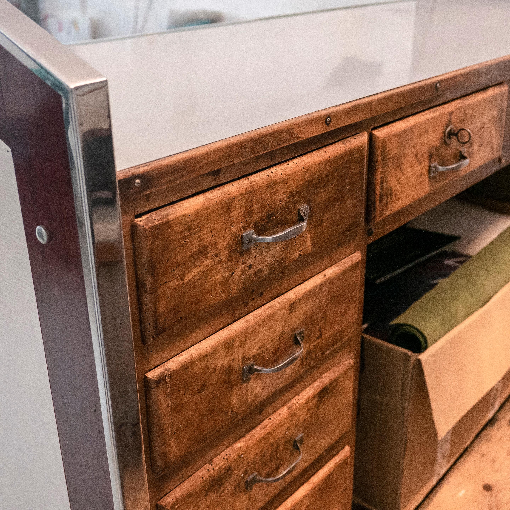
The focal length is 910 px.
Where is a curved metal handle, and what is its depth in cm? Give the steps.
Location: (281, 235)
Opposite edges: (242, 245), (307, 220)
Size in the image = √((307 − 242)² + (245 − 220)²) = 70 px
Physical size ≈ 9.5 cm
Depth = focal length × physical size / size in the image = 910 × 9.5 / 70 = 123.5 cm
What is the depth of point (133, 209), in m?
1.081
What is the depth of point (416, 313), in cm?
170.4
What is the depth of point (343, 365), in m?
1.536
